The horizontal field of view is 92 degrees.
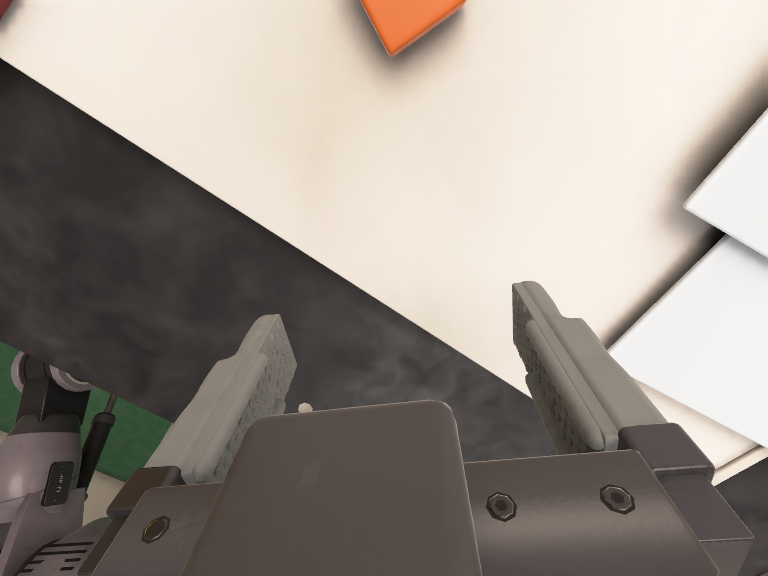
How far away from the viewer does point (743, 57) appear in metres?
0.166

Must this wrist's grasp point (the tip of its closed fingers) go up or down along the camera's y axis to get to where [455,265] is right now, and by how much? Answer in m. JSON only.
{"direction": "up", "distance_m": 0.030}

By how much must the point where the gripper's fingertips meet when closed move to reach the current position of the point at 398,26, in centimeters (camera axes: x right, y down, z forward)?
(0.0, -12.3, -0.6)

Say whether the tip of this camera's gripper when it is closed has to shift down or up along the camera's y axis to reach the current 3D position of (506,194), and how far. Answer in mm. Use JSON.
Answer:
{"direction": "up", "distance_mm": 66}

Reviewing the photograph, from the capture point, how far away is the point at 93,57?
176mm

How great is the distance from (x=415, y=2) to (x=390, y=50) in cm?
1.9

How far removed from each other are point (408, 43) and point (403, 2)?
15 mm

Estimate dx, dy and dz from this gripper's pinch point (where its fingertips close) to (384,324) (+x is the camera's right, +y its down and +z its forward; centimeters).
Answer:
(-0.5, 0.9, 9.9)

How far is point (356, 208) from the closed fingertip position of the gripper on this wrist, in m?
0.079

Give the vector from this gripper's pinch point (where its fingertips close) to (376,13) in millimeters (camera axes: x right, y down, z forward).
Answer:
(-8, -127, -8)

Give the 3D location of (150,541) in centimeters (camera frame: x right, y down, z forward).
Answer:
(-4.1, 4.4, 6.5)

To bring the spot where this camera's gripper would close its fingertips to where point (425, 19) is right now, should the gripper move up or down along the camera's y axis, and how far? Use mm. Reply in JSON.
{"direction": "up", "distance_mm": 125}

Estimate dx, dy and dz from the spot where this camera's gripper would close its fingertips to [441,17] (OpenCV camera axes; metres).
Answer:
(0.018, -0.126, -0.007)

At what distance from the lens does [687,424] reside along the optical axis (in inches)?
10.43

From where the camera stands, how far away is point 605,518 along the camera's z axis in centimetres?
5.6

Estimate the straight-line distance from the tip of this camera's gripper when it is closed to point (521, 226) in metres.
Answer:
0.099

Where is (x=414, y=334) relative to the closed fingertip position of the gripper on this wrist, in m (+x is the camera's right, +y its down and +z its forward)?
(0.016, 0.016, 0.102)

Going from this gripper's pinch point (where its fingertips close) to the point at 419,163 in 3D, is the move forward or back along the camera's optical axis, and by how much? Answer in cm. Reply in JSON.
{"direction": "forward", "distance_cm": 3.5}

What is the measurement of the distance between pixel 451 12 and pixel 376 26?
0.032 meters

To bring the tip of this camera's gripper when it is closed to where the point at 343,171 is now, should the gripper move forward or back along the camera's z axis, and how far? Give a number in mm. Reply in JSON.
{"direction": "forward", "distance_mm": 38}
